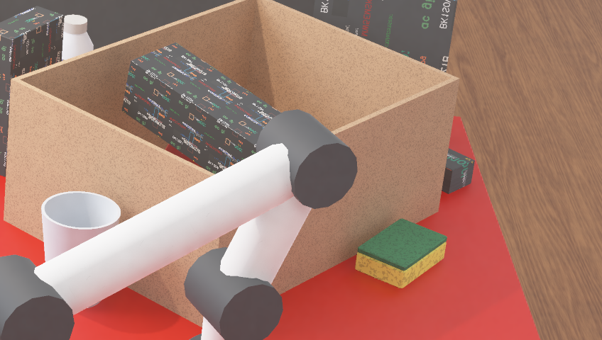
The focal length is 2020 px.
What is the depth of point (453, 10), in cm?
238.8
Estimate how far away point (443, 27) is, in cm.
239.9
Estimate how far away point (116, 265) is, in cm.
176.6
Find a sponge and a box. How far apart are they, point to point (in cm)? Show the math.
Sponge: at (400, 253), depth ≈ 217.6 cm
Box: at (194, 108), depth ≈ 214.0 cm
Gap across the image ≈ 26.9 cm
Depth gap = 217.6 - 214.0 = 3.6 cm
Total distance = sqrt(gap across the image^2 + depth gap^2) = sqrt(26.9^2 + 3.6^2) = 27.1 cm
